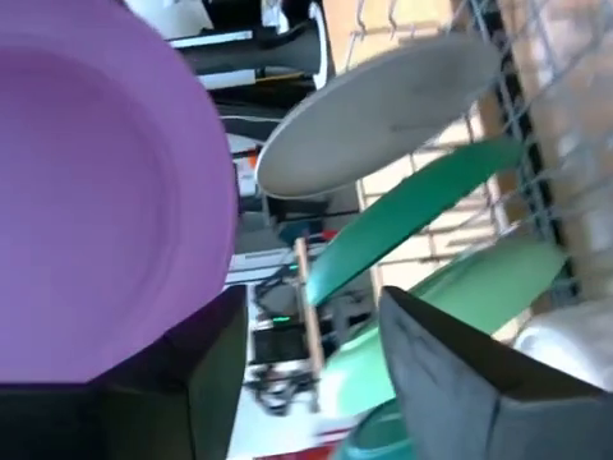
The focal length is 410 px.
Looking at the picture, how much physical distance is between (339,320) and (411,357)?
304.4 cm

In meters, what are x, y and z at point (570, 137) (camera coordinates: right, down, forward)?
(0.253, -0.089, 0.412)

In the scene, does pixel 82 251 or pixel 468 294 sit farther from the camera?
pixel 468 294

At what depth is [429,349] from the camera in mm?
79

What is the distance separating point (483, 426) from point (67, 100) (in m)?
0.201

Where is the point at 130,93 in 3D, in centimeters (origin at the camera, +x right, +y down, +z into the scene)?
(-7.7, -6.0, 17.7)

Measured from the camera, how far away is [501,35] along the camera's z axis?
487mm

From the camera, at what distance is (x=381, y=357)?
0.310m

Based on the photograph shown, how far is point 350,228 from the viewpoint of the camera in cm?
33.9

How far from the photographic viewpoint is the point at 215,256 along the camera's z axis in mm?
163

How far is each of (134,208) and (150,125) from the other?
0.037 metres

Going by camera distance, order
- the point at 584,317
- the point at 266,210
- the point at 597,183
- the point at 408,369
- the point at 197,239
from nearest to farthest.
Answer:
the point at 408,369
the point at 197,239
the point at 584,317
the point at 597,183
the point at 266,210

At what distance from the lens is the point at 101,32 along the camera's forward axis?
0.170 metres

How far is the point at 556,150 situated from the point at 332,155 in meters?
0.225

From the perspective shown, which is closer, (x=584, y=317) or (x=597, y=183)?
(x=584, y=317)

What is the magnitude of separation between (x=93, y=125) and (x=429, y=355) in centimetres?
17.2

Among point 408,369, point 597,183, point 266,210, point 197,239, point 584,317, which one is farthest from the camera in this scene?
point 266,210

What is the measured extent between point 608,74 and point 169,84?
0.373m

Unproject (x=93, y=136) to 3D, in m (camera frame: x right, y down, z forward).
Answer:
(-0.096, -0.043, 0.181)

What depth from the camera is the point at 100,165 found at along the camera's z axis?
18.0 centimetres

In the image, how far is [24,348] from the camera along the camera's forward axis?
0.539 feet

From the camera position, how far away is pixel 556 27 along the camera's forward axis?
416 millimetres

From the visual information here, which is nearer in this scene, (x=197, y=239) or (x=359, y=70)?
(x=197, y=239)
